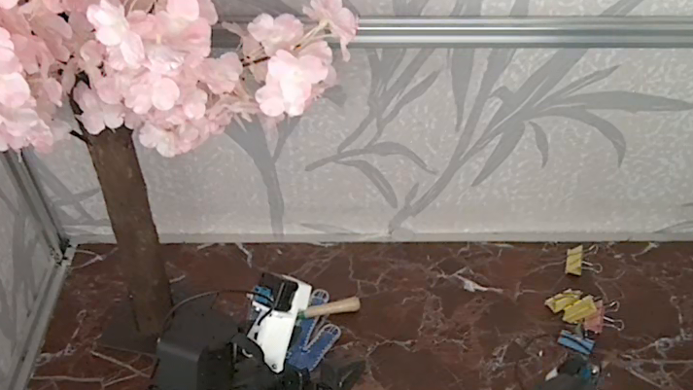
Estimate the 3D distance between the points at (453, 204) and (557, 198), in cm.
17.7
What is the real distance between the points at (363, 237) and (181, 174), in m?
0.32
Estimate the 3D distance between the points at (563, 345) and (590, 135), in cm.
33.5
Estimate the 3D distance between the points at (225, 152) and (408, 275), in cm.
35.6
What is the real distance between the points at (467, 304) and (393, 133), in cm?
29.5
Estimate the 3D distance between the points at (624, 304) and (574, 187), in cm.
21.5
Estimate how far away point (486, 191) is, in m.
1.21
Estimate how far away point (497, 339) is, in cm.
110.4
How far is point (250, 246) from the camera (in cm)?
123.6
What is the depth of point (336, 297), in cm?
114.8
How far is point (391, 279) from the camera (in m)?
1.18
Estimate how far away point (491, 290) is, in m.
1.17
